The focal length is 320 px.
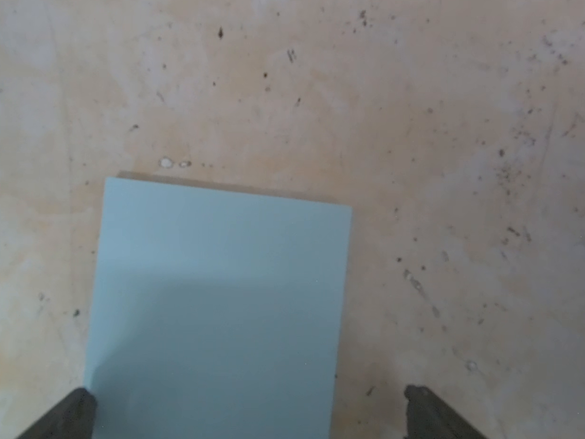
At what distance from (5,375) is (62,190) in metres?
0.057

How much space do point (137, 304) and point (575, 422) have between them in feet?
0.450

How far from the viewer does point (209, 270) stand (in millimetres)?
92

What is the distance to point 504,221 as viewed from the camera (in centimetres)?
11.0

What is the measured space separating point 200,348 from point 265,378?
0.020m

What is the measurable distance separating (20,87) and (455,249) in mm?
148

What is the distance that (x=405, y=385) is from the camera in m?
0.104

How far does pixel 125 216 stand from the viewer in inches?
3.50

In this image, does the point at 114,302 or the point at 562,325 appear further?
the point at 562,325

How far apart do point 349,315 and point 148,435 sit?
0.067m

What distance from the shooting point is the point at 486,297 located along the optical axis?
0.356ft

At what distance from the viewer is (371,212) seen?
0.105m

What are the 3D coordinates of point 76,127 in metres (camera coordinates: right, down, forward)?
(-0.070, -0.028, 0.094)

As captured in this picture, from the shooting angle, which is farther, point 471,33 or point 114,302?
point 471,33

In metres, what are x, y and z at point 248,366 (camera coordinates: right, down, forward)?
(-0.013, 0.039, 0.092)

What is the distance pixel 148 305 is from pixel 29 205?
50 mm

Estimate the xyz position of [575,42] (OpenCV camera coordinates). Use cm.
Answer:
(8.9, -5.3, 11.2)

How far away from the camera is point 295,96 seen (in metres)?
0.102

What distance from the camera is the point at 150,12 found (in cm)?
9.7

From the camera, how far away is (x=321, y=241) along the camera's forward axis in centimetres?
9.8
